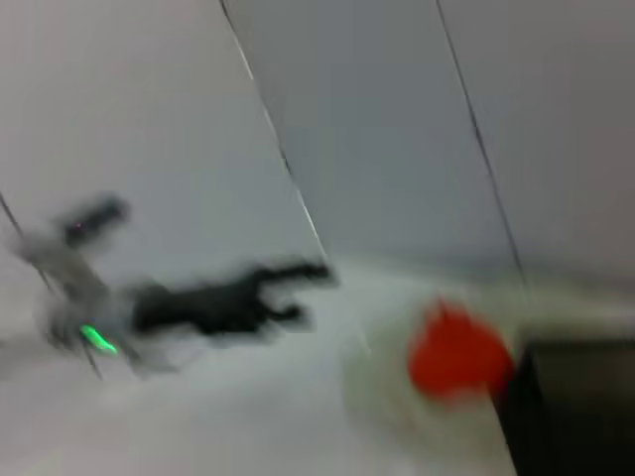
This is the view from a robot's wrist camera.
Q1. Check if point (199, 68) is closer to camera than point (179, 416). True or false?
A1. false

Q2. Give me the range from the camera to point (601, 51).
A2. Point (601, 51) sits about 52 centimeters away.

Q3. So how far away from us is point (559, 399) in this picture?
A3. Around 34 centimeters.

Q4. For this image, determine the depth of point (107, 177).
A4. I'd say 85 centimeters.

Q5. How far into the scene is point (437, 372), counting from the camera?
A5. I'd say 52 centimeters.

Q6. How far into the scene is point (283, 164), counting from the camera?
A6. About 100 centimeters.

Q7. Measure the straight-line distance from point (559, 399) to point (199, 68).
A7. ~75 centimeters

